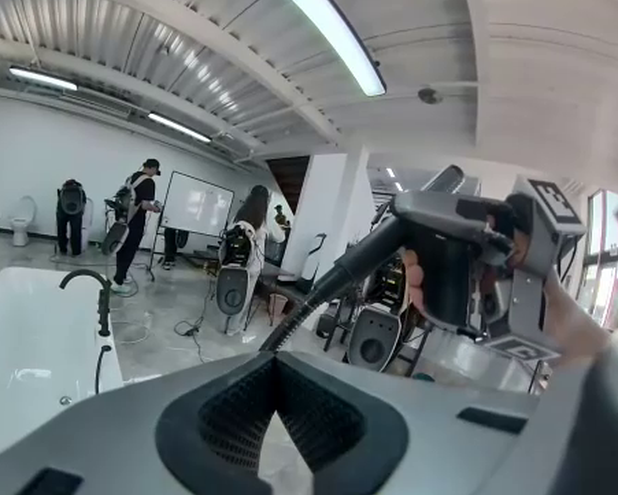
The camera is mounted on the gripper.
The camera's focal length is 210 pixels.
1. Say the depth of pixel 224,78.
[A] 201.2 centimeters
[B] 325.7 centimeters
[A] 201.2 centimeters
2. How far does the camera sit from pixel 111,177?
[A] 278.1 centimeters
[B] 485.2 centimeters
[A] 278.1 centimeters
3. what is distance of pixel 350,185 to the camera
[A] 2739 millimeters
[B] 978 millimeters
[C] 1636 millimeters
[A] 2739 millimeters
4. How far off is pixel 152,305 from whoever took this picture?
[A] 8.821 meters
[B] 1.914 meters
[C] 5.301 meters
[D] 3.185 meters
[B] 1.914 meters
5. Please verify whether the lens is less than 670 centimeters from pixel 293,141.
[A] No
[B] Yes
[B] Yes
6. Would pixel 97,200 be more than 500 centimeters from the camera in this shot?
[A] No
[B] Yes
[A] No
